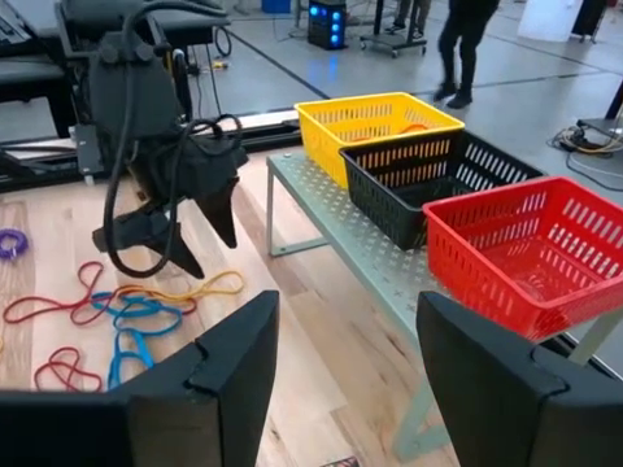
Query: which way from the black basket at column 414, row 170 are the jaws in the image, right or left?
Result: left
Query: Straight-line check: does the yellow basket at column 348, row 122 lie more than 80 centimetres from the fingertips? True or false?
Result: false
